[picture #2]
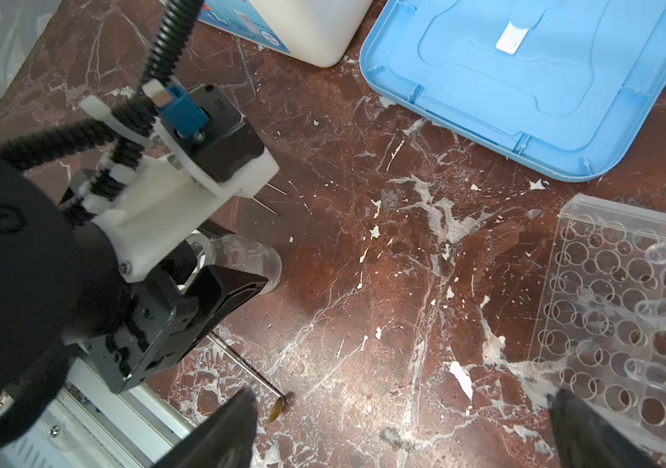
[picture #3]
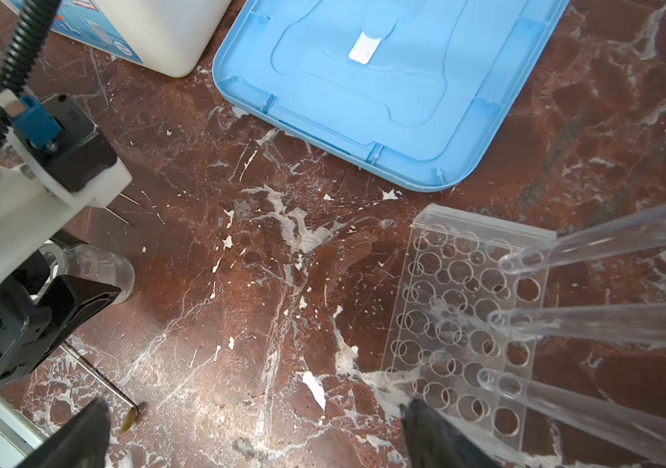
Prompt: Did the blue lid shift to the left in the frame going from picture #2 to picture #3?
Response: yes

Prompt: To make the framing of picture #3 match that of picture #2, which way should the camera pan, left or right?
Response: left

